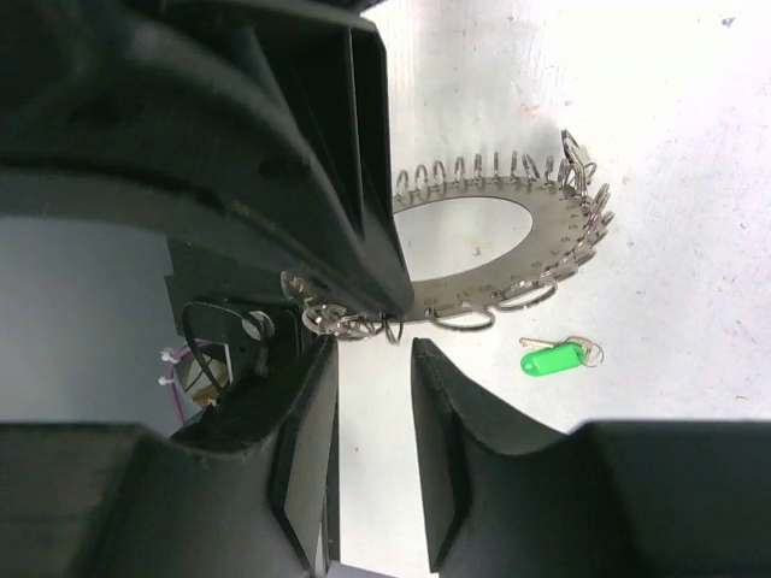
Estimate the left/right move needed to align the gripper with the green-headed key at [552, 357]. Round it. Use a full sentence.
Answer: The TCP must translate sideways to align with the green-headed key at [552, 357], by 13 centimetres right.
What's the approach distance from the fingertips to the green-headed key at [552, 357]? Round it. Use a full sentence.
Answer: The along-axis distance from the fingertips to the green-headed key at [552, 357] works out to 11 centimetres.
